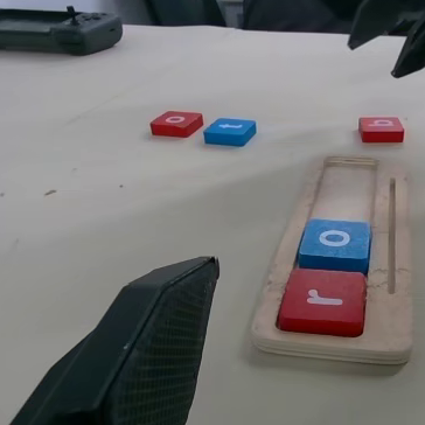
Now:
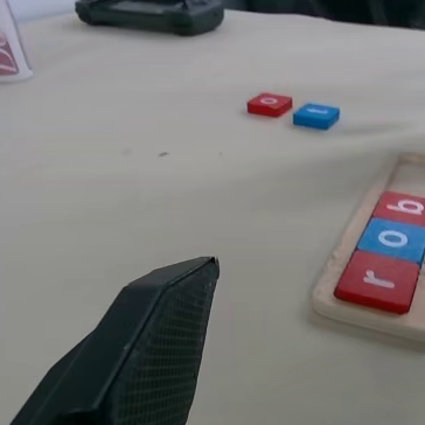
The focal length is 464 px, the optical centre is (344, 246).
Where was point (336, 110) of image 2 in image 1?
[252, 123]
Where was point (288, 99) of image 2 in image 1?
[198, 116]
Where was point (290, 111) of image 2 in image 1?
[200, 129]
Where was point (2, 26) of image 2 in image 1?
out of view
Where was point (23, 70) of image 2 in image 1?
out of view
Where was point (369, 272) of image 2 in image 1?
[312, 292]
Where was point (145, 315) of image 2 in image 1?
on the gripper
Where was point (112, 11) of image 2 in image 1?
out of view
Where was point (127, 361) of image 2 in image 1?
on the gripper
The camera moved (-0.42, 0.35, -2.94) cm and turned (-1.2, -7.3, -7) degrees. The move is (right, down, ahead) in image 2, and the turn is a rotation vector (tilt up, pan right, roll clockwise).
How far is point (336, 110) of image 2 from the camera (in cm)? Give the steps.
Same point in image 1: (252, 123)
Lens distortion: small
Without the rotation = (252, 123) rotated by (1.2, 7.3, 7) degrees = (328, 108)
Parallax in x = 328 − 336 = -8 px, too small to triangulate
Estimated depth ≈ 40.5 cm
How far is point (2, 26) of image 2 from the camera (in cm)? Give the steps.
Same point in image 1: out of view, so can't triangulate
Estimated depth ≈ 42.8 cm
